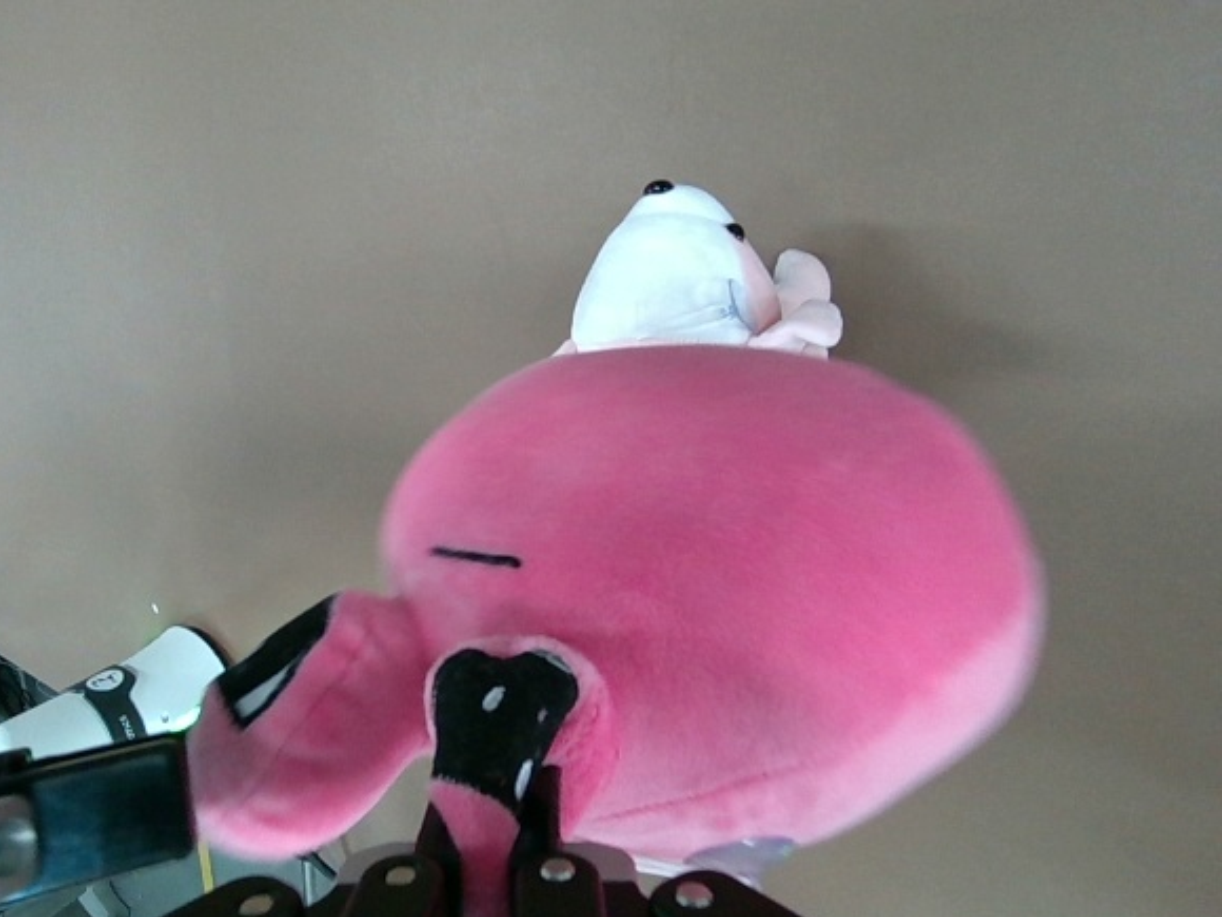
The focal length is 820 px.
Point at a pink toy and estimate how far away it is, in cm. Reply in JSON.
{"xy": [723, 584], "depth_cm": 19.2}
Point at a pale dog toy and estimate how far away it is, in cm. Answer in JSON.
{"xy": [677, 275], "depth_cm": 37.3}
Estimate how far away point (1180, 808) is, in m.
0.48
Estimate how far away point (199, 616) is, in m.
0.99
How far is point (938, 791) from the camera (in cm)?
55.4
